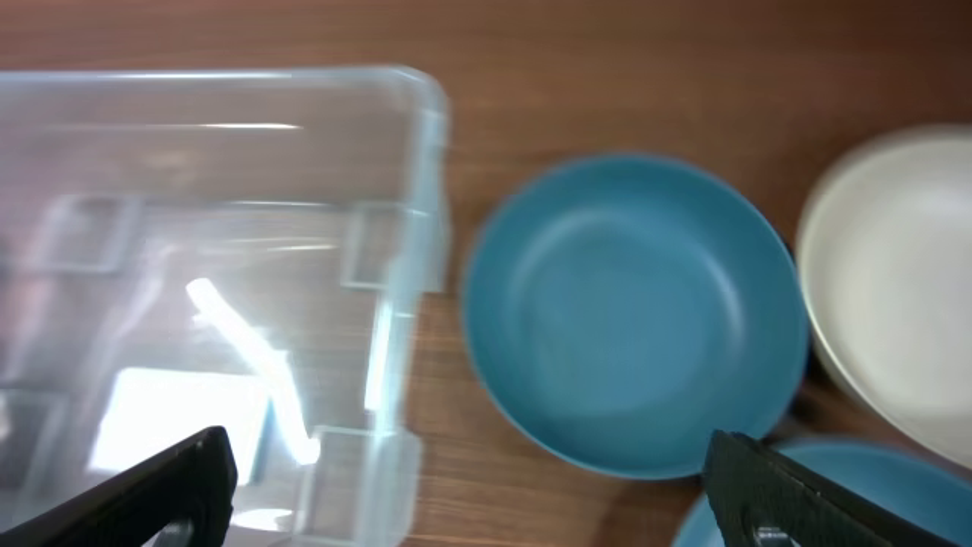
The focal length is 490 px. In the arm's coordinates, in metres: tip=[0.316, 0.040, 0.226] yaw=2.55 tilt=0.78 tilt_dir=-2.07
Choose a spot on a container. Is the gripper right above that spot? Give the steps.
Container: at (224, 218)
Spot straight below the gripper: (516, 453)
Gap right in the image ≈ -0.238 m
Gap up in the image ≈ 0.179 m
Image right, in the arm's axes = (cos(yaw), sin(yaw)) = (cos(2.55), sin(2.55)) = (-0.830, 0.558)
Image up, in the arm's axes = (-sin(yaw), cos(yaw)) = (-0.558, -0.830)
Move = gap right × image right + gap up × image up = -0.238 × (-0.830, 0.558) + 0.179 × (-0.558, -0.830) = (0.098, -0.281) m
New position = tip + move = (0.316, 0.040) + (0.098, -0.281) = (0.414, -0.241) m
Length of the move = √(0.098² + (-0.281)²) = 0.298 m
Lined up (within 0.02 m)? 0.298 ≥ 0.02, so no
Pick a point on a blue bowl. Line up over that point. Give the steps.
Blue bowl: at (635, 318)
Spot straight below the gripper: (516, 453)
Gap right in the image ≈ 0.084 m
Gap up in the image ≈ 0.089 m
Image right, in the arm's axes = (cos(yaw), sin(yaw)) = (cos(2.55), sin(2.55)) = (-0.830, 0.558)
Image up, in the arm's axes = (-sin(yaw), cos(yaw)) = (-0.558, -0.830)
Move = gap right × image right + gap up × image up = 0.084 × (-0.830, 0.558) + 0.089 × (-0.558, -0.830) = (-0.119, -0.027) m
New position = tip + move = (0.316, 0.040) + (-0.119, -0.027) = (0.197, 0.013) m
Length of the move = √((-0.119)² + (-0.027)²) = 0.122 m
Lined up already (within 0.02 m)? 0.122 ≥ 0.02, so no
